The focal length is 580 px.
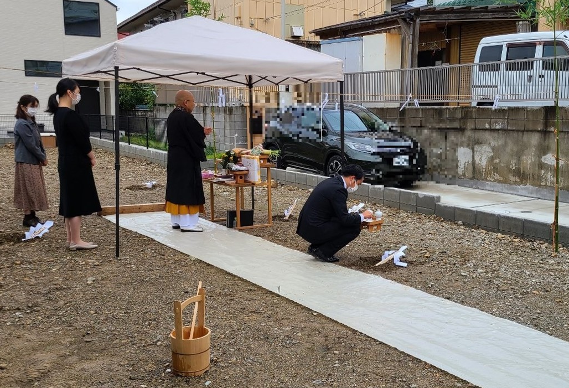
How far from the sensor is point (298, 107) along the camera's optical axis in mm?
12471

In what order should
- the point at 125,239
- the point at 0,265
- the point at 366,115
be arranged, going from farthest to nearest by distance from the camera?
1. the point at 366,115
2. the point at 125,239
3. the point at 0,265

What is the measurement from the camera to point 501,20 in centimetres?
1707

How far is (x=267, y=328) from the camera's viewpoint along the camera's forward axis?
4452 millimetres

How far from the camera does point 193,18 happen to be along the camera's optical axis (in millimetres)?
7493

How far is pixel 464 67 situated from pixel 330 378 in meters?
9.36

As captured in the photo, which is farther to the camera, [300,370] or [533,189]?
[533,189]

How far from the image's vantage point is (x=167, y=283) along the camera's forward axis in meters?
5.52

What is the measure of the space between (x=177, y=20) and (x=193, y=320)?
4.82 m

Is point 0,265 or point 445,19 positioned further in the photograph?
point 445,19

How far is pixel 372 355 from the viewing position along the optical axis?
4.01m

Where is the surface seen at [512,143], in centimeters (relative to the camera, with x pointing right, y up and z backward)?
(396, 88, -1015)

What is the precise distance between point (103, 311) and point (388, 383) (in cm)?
243

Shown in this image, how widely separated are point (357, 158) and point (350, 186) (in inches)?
174

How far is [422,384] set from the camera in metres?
3.61

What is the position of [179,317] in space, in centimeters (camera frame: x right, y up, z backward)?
(-63, -74, -350)

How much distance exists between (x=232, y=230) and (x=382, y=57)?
461 inches

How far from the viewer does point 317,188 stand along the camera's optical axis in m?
6.25

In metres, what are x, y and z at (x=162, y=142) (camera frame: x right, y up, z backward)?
(-3.53, 1.49, -16.92)

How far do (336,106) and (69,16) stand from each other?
18.8 m

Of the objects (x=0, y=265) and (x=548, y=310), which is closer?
(x=548, y=310)

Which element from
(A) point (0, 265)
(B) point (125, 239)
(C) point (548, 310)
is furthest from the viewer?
(B) point (125, 239)

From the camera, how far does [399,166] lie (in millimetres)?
10385
